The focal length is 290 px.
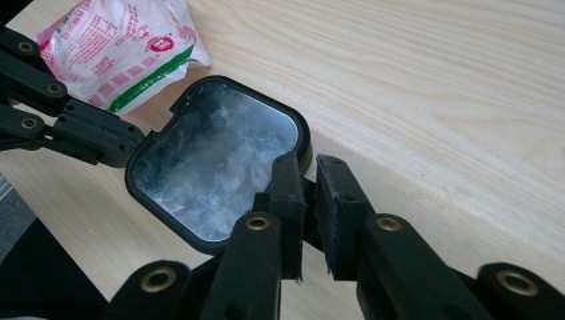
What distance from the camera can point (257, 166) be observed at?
11.8 centimetres

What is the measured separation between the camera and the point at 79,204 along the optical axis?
24.4 centimetres

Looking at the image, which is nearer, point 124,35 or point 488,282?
point 488,282

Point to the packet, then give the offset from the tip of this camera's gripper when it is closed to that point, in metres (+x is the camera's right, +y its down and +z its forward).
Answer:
(120, 51), offset (-0.149, -0.101, 0.138)

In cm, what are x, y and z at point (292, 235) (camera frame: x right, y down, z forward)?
(0.3, 2.0, 7.7)

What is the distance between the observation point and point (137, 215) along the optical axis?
0.228 m

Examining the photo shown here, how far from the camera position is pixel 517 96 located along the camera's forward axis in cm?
20.4

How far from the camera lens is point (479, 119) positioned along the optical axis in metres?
0.203

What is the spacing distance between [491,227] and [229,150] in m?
0.165

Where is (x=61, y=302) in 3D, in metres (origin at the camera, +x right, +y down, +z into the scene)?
(-0.227, 0.147, 0.297)

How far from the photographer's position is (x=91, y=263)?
0.726ft

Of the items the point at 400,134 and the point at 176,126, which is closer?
the point at 176,126

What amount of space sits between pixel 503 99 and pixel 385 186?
0.107 metres

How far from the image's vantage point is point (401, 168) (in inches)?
7.91

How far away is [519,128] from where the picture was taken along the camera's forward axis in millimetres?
195

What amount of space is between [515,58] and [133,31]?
0.314 meters

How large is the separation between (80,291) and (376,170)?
0.320m

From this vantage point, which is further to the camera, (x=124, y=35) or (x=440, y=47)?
(x=124, y=35)
